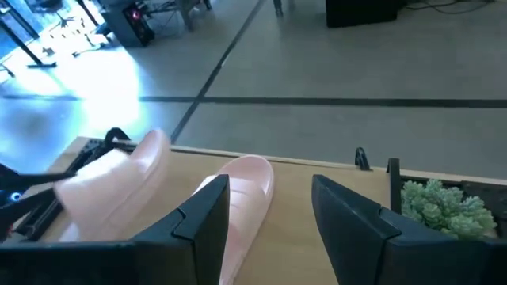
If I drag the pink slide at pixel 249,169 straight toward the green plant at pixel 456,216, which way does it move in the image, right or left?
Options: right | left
right
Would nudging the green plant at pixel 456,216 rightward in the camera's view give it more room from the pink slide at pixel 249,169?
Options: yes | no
yes
